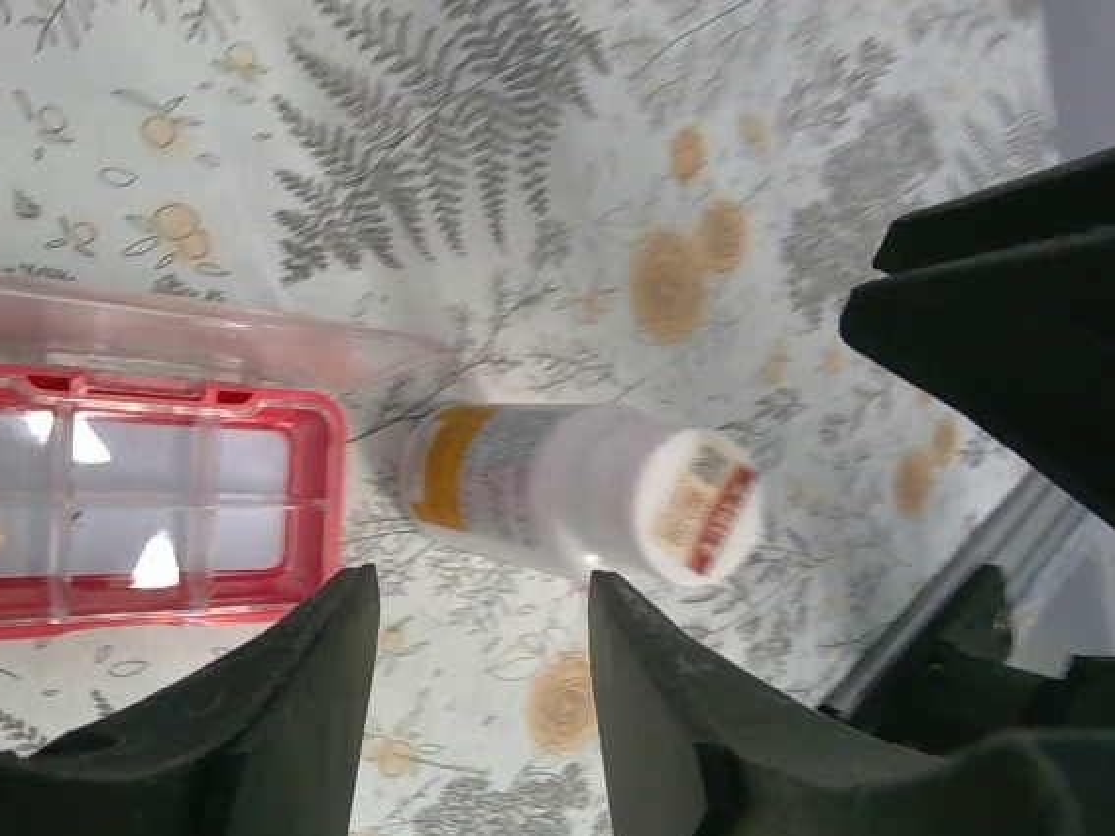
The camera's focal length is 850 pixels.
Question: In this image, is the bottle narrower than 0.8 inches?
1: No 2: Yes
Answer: 1

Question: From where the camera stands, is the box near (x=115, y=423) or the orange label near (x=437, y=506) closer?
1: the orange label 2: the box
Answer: 2

